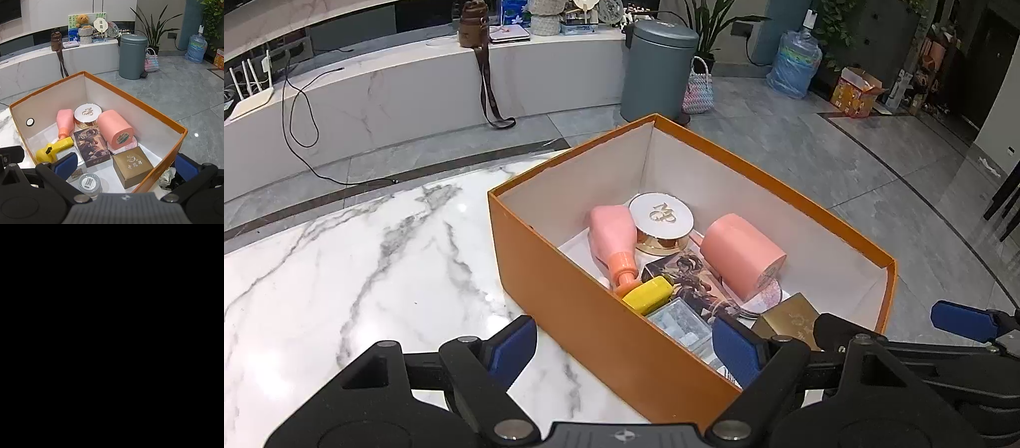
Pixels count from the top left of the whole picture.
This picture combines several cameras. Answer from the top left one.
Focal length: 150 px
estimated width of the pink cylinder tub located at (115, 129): 6 cm
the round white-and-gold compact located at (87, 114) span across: 7 cm
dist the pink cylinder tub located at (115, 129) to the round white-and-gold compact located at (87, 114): 11 cm
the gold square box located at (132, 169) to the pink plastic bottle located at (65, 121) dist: 19 cm
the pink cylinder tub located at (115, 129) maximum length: 9 cm
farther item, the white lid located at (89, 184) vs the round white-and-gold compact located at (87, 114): the round white-and-gold compact
